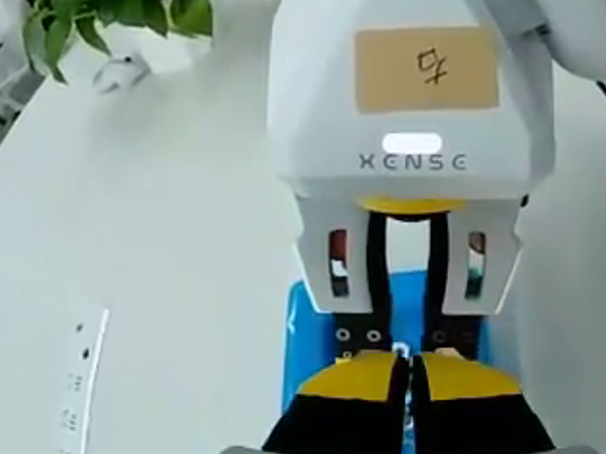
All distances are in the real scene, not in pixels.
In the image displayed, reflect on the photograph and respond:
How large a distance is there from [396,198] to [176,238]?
360 millimetres

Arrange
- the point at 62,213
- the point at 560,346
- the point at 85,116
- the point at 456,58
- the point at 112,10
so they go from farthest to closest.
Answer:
the point at 85,116
the point at 62,213
the point at 112,10
the point at 560,346
the point at 456,58

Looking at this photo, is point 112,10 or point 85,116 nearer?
point 112,10

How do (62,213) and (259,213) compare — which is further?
(62,213)

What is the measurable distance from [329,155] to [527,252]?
26.1 centimetres

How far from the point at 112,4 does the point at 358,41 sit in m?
0.499

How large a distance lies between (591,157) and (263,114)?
1.166ft

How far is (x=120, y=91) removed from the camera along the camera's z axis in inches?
25.21

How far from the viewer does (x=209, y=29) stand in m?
0.497

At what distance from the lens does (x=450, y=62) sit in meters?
0.062

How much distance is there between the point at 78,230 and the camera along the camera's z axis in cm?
46.9

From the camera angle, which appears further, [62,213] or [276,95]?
[62,213]

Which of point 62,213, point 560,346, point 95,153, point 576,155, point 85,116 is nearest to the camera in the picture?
point 560,346

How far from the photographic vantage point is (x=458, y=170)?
0.066 m

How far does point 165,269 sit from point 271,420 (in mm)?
181

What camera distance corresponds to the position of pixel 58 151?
60.8cm

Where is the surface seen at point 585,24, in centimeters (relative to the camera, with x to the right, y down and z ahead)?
(4.9, -3.6, 5.3)

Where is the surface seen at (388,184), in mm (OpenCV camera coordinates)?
(15, -8, 72)

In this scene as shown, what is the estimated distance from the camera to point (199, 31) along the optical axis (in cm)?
49.5

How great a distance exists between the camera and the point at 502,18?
6.2cm

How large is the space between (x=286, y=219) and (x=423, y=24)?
310 mm

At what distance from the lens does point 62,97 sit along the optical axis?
0.745 m

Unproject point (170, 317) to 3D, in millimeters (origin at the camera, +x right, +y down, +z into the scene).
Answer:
(-122, 83, 353)
